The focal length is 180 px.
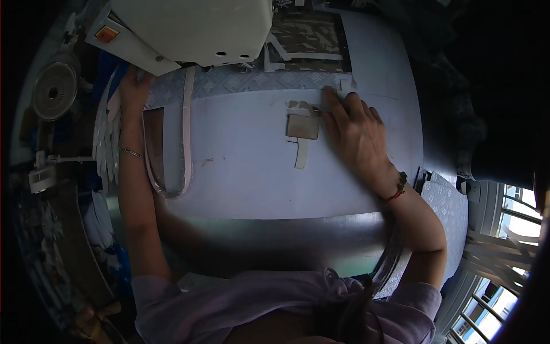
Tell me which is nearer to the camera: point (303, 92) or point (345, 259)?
point (303, 92)

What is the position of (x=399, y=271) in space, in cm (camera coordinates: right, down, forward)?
(25.9, 21.7, 27.1)

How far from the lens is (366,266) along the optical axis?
29.8 cm

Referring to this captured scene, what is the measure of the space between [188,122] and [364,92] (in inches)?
12.48

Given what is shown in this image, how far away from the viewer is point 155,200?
0.973 feet

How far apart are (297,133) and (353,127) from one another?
88mm

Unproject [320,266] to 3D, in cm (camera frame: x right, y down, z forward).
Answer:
(7.9, 18.2, 29.6)

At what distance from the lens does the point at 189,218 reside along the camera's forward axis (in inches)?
11.65

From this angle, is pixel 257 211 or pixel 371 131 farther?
pixel 257 211

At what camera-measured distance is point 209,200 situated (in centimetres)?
29.2

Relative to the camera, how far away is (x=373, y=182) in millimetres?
232

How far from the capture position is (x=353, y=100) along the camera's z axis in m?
0.23

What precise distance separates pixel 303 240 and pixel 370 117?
0.760 ft

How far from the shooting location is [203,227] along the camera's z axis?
0.967 ft

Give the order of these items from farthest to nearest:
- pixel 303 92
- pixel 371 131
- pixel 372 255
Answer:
pixel 372 255 > pixel 303 92 > pixel 371 131

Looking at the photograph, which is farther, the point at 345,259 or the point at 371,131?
the point at 345,259

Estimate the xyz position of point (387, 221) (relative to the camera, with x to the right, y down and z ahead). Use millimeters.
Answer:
(212, 97, 288)

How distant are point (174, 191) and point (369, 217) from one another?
0.36 m

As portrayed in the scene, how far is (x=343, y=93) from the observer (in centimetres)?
26.5

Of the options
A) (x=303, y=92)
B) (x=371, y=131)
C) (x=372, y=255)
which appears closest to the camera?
(x=371, y=131)

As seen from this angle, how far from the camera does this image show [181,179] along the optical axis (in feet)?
0.89

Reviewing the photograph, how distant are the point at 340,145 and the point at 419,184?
20.6 cm

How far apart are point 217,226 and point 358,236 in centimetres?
26.0
